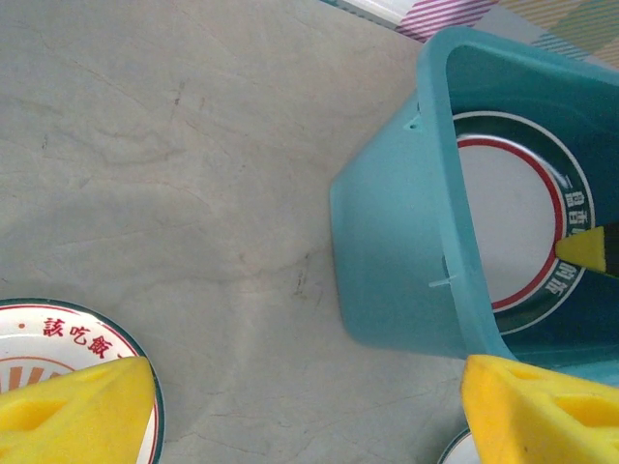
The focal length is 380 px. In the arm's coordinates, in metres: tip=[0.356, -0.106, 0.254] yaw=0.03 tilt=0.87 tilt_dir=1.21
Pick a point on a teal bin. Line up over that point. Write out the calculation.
Teal bin: at (411, 280)
Spot straight below the gripper: (182, 367)
Offset right in the image ~ 0.120 m
Offset up in the image ~ 0.052 m
Image right, in the arm's axes = (cos(yaw), sin(yaw)) = (cos(0.03), sin(0.03)) = (1.000, 0.030)
Image up, in the arm's axes = (-sin(yaw), cos(yaw)) = (-0.030, 1.000)
Move = offset right * image right + offset up * image up = 0.120 * (1.000, 0.030) + 0.052 * (-0.030, 1.000) = (0.118, 0.056) m
Target = tip + move = (0.356, -0.106) + (0.118, 0.056) = (0.474, -0.050) m
Distance to move = sqrt(0.118**2 + 0.056**2) = 0.131 m
Lined up before moving (within 0.02 m)? 0.131 >= 0.02, so no
